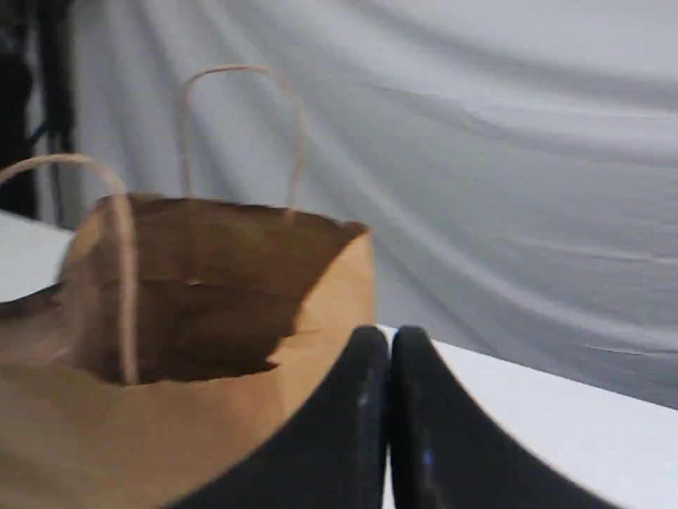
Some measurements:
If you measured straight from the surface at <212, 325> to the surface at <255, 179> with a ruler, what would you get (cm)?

About 58.0 centimeters, straight-line.

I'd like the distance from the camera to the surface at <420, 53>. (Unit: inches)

Around 34.3 inches.

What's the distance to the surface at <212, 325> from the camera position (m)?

Maybe 0.492 meters.

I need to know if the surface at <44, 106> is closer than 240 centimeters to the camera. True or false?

true

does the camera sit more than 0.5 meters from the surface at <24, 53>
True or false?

true

